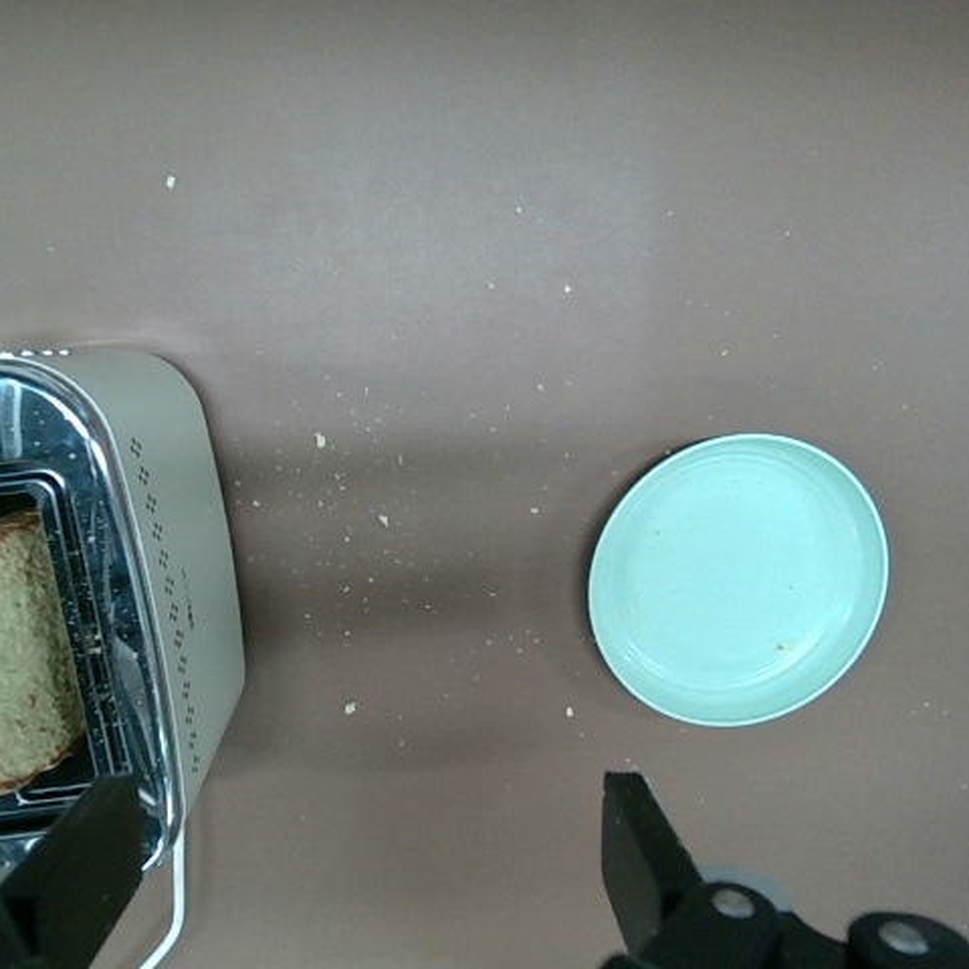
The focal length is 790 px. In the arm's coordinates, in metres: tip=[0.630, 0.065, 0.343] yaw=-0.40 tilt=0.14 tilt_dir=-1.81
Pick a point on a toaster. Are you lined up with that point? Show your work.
Toaster: pixel (164, 564)
Where the gripper would land: (396, 469)
Gap right in the picture: about -0.105 m
Gap up in the picture: about -0.013 m
Picture right, in the arm's axes = (cos(yaw), sin(yaw)) = (cos(-0.40), sin(-0.40)) = (0.921, -0.389)
Picture up, in the arm's axes = (-sin(yaw), cos(yaw)) = (0.389, 0.921)
Move = gap right * picture right + gap up * picture up = -0.105 * (0.921, -0.389) + (-0.013) * (0.389, 0.921) = (-0.102, 0.029) m
Goal = tip + move = (0.630, 0.065) + (-0.102, 0.029) = (0.528, 0.094) m
Distance to move = sqrt((-0.102)^2 + 0.029^2) = 0.106 m
Lined up (within 0.02 m)? 0.106 >= 0.02, so no
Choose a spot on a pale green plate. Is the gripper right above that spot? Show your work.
Pale green plate: pixel (739, 580)
Where the gripper would land: (396, 469)
Gap right in the picture: about 0.229 m
Gap up in the picture: about -0.080 m
Picture right, in the arm's axes = (cos(yaw), sin(yaw)) = (cos(-0.40), sin(-0.40)) = (0.921, -0.389)
Picture up, in the arm's axes = (-sin(yaw), cos(yaw)) = (0.389, 0.921)
Move = gap right * picture right + gap up * picture up = 0.229 * (0.921, -0.389) + (-0.080) * (0.389, 0.921) = (0.180, -0.163) m
Goal = tip + move = (0.630, 0.065) + (0.180, -0.163) = (0.810, -0.098) m
Distance to move = sqrt(0.180^2 + (-0.163)^2) = 0.243 m
Lined up (within 0.02 m)? 0.243 >= 0.02, so no
